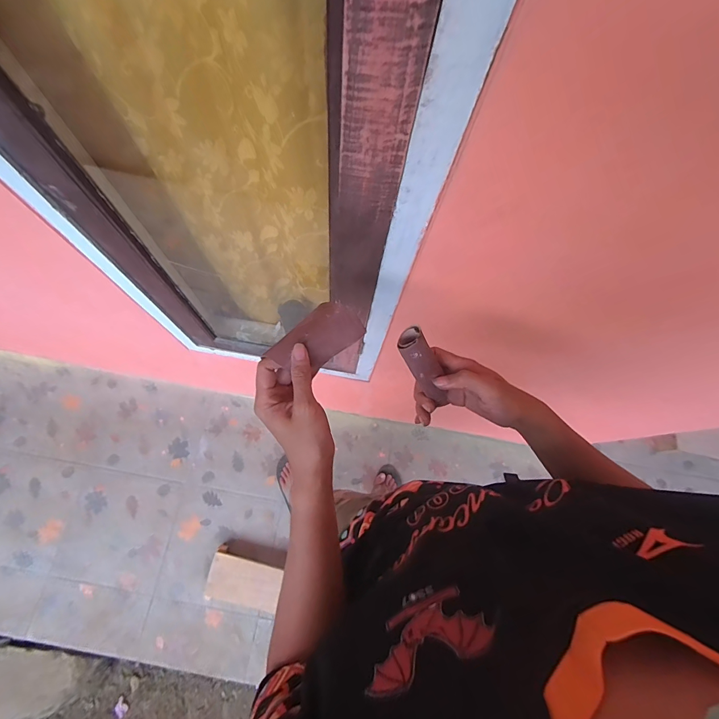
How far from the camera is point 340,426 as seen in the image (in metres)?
1.499

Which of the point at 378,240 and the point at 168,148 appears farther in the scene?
the point at 168,148

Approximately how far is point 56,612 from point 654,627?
5.785 feet

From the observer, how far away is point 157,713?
1.286m

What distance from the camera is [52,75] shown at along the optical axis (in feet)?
1.412

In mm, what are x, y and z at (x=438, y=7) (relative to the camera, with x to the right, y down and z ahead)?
(48, -218, 222)

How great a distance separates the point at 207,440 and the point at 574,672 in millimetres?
1482

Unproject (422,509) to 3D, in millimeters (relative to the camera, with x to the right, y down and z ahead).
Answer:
(73, 178, 435)

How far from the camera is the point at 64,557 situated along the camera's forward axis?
4.235 feet

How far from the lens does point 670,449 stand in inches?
62.60

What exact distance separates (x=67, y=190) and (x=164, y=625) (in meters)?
1.482

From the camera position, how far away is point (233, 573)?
126.1 centimetres

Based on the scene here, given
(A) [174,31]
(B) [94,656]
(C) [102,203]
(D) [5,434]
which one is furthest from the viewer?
(D) [5,434]

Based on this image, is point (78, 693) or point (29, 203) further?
point (78, 693)

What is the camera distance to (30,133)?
365 mm

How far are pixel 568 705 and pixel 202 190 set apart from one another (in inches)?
27.74

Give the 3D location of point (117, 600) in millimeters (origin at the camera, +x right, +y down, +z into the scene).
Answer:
(-883, 876, 1282)

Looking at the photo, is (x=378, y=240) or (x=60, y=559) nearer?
(x=378, y=240)

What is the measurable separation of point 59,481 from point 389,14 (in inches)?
70.97

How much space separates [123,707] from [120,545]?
1.803 feet

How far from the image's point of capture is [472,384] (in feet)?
1.299

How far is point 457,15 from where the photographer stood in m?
0.225

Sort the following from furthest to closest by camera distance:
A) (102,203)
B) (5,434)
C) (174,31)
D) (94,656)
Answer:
(5,434) → (94,656) → (102,203) → (174,31)
